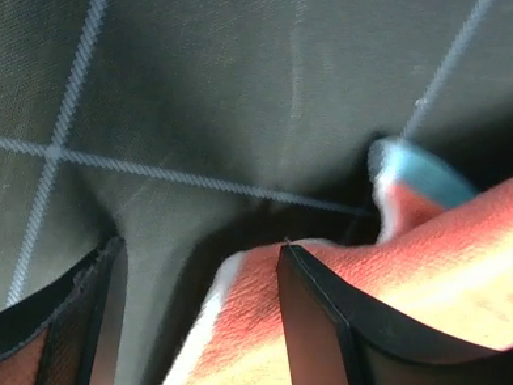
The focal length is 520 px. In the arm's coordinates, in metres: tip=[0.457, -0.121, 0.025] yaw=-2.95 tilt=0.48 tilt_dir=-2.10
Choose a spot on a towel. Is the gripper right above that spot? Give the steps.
Towel: at (504, 262)
Where the gripper would land: (190, 233)
Error right in the picture ≈ 0.095 m
Error up in the picture ≈ -0.011 m
Picture right, in the arm's axes = (cos(yaw), sin(yaw)) = (cos(-2.95), sin(-2.95)) = (-0.982, -0.190)
Picture up, in the arm's axes = (-sin(yaw), cos(yaw)) = (0.190, -0.982)
Move = error right · picture right + error up · picture up = 0.095 · (-0.982, -0.190) + (-0.011) · (0.190, -0.982) = (-0.095, -0.007) m
Target = tip + move = (0.457, -0.121) + (-0.095, -0.007) = (0.362, -0.128) m
Length of the move = √((-0.095)² + (-0.007)²) = 0.095 m
Lined up (within 0.02 m)? 0.095 ≥ 0.02, so no
